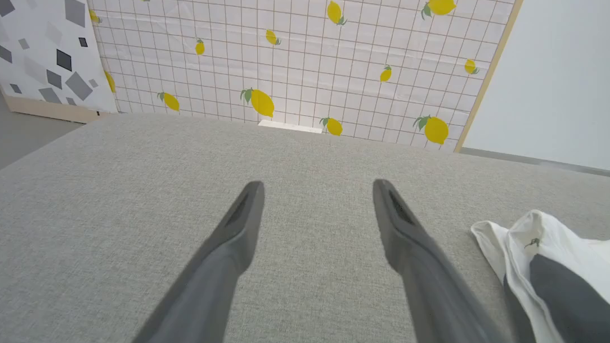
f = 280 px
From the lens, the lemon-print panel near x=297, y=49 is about 82 cm away.
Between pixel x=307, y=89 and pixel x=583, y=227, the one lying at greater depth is pixel x=307, y=89.
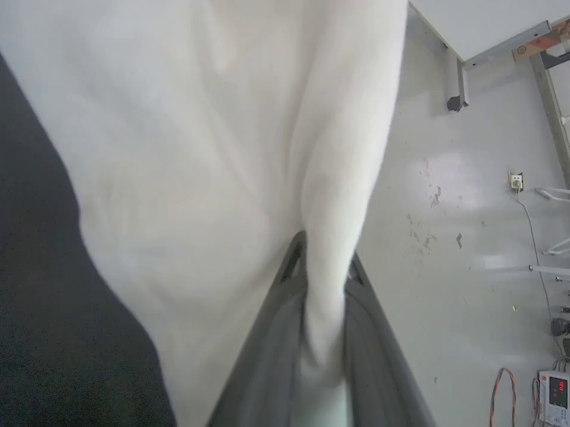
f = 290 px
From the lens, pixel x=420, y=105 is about 102 cm away.
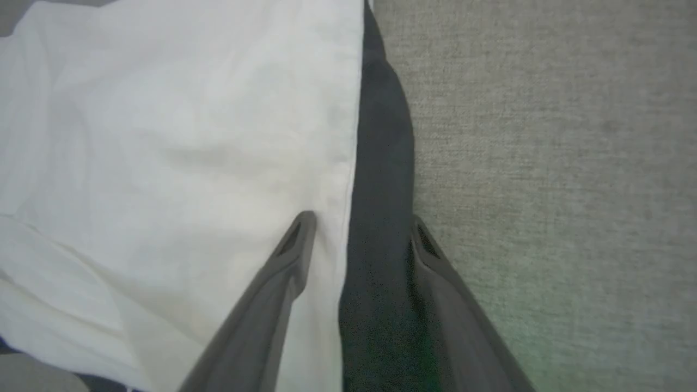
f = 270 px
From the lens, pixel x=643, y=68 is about 9 cm away.
